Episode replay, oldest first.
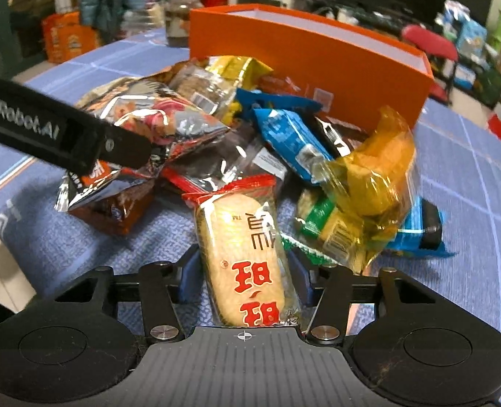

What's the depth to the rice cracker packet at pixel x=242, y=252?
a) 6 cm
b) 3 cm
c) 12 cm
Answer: c
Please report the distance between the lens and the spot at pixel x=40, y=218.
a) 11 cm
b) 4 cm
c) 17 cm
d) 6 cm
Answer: c
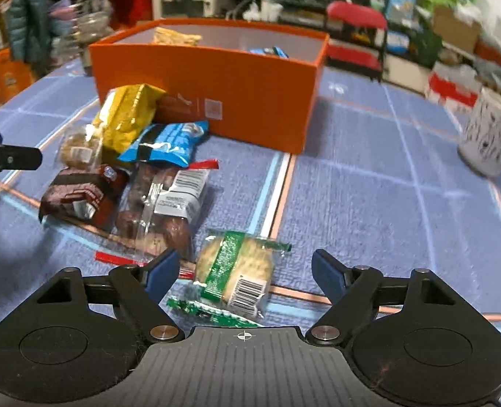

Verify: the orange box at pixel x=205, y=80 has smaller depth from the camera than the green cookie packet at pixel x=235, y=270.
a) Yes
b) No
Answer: b
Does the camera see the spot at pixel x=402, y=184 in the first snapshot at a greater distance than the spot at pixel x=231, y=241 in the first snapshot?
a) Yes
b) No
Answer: a
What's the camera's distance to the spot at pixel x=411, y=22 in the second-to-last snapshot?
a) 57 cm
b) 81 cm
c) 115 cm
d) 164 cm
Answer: c
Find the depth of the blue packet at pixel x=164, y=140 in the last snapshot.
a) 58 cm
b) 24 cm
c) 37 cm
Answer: b
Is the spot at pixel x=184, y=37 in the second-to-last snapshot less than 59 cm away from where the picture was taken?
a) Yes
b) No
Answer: a
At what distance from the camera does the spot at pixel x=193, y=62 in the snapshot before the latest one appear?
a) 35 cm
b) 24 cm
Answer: b
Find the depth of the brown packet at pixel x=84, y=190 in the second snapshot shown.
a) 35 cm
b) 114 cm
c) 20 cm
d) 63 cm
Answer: c
